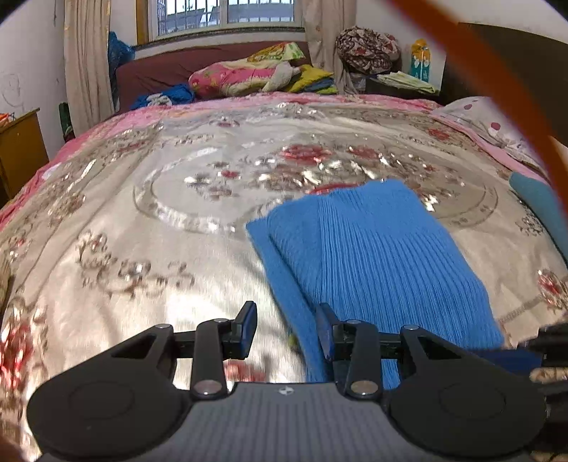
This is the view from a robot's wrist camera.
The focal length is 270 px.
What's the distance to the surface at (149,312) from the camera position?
Roughly 20.4 centimeters

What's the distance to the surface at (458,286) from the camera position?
Roughly 16.7 centimeters

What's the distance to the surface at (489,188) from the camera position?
Roughly 43.9 centimeters

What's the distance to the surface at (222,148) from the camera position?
Roughly 52.4 centimeters

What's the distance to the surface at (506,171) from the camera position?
Roughly 58.0 centimeters

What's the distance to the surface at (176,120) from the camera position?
Roughly 76.1 centimeters

